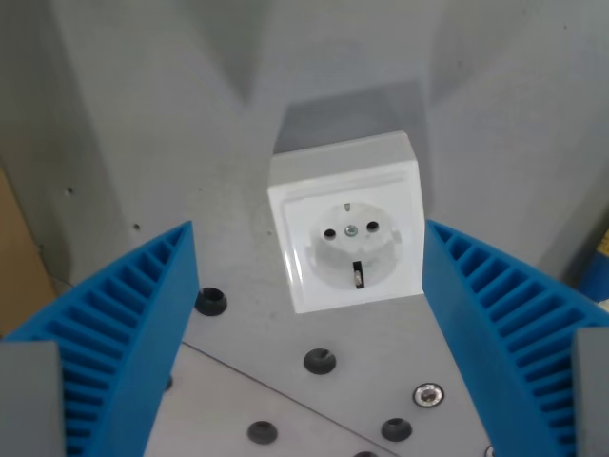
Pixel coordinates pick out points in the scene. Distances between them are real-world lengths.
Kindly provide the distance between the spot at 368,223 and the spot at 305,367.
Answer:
They're about 11.2 centimetres apart.
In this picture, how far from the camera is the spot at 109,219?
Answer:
The depth is 29.0 centimetres.
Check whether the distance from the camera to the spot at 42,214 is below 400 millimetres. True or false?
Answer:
True
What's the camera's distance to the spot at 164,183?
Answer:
The depth is 28.2 centimetres.
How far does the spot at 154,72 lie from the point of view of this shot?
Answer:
I'd say 26.0 centimetres.
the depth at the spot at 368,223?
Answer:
Somewhere near 25.1 centimetres.
